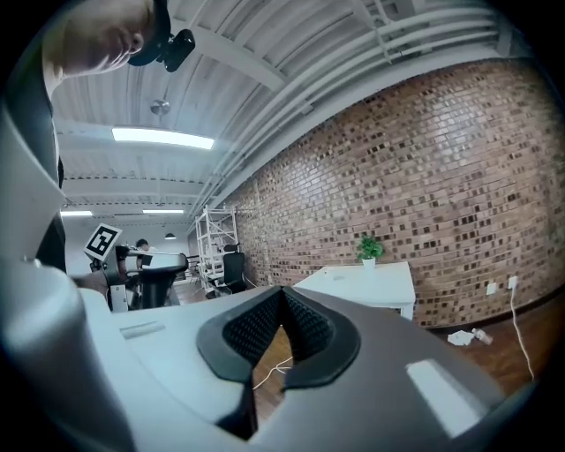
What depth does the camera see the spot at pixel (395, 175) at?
Approximately 89.5 centimetres
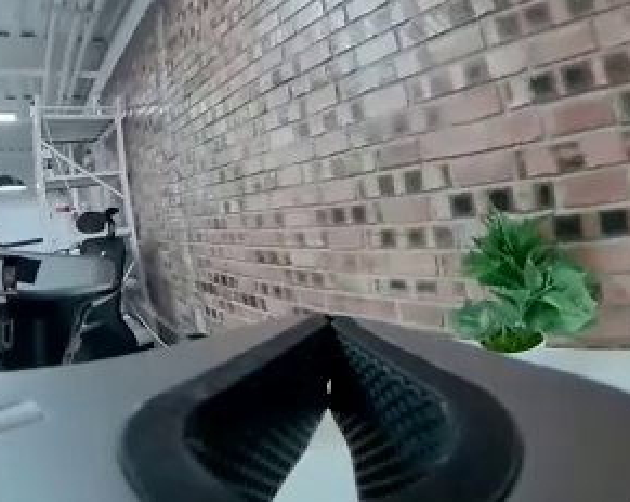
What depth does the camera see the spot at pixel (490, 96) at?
Approximately 49.2 centimetres
